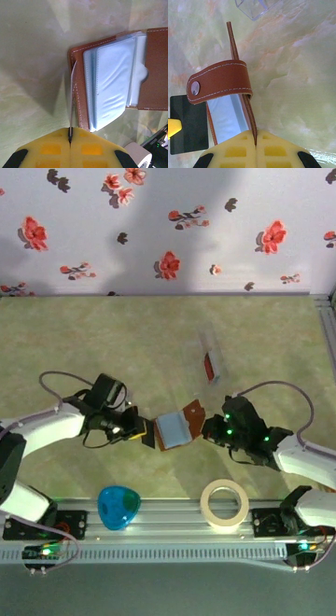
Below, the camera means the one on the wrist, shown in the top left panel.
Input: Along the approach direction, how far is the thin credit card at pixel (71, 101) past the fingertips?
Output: About 3 cm
